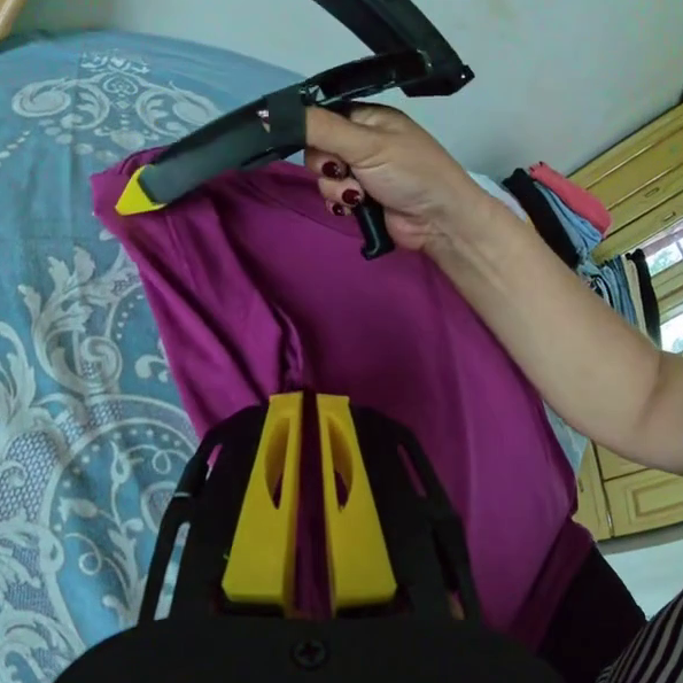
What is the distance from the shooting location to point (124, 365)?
0.19 metres

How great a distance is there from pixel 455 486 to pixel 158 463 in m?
0.32

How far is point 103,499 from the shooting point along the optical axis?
141mm

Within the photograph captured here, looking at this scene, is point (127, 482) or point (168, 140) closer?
point (127, 482)

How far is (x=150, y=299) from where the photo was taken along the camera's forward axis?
0.22m

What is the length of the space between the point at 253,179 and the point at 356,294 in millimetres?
186

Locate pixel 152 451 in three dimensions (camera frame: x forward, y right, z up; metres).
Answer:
(0.177, -0.124, -0.067)

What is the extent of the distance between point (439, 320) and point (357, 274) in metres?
0.16

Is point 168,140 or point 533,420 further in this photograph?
point 533,420

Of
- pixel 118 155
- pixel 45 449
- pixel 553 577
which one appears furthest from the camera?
pixel 553 577

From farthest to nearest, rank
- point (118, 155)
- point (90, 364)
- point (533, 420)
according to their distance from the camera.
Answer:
point (533, 420) → point (118, 155) → point (90, 364)

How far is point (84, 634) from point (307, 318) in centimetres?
31.4

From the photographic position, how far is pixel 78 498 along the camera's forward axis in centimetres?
13.1

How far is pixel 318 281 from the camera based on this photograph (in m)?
0.36

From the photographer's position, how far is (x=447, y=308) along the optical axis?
20.55 inches

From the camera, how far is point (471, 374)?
47.9 centimetres

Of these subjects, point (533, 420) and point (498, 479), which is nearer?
point (498, 479)

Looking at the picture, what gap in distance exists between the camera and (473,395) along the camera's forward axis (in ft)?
1.50

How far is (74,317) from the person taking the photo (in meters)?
0.18

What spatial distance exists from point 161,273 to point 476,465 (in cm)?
42.0

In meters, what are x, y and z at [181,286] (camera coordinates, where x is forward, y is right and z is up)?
(0.227, -0.119, 0.046)

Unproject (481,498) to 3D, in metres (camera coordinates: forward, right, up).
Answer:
(0.369, 0.191, -0.197)

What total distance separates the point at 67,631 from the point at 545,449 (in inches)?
29.31
